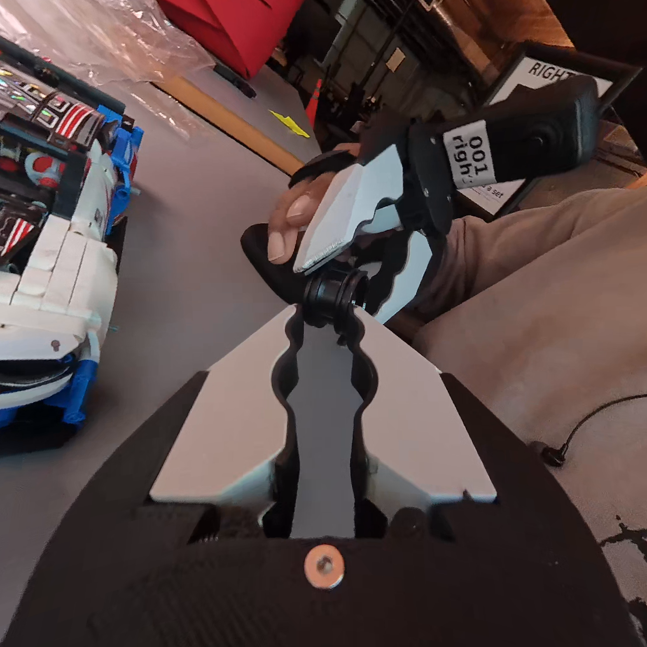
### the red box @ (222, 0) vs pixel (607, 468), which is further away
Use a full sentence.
Of the red box @ (222, 0) and pixel (607, 468), the more distant from the viewpoint is the red box @ (222, 0).

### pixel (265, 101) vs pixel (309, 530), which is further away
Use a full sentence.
Of pixel (265, 101) and pixel (309, 530), the more distant from the viewpoint is pixel (265, 101).

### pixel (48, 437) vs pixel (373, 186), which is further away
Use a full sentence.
Of pixel (48, 437) and pixel (373, 186), the more distant from the viewpoint is pixel (373, 186).

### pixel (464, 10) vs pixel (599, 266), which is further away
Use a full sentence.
Of pixel (464, 10) and pixel (599, 266), the more distant from the viewpoint is pixel (464, 10).

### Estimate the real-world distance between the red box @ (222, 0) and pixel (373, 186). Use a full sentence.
The vector from the red box @ (222, 0) to pixel (373, 186) has a length of 858 mm.

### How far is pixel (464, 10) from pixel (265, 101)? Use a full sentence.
Measured in 3D, the distance from pixel (464, 10) to pixel (265, 101) is 6452 mm.

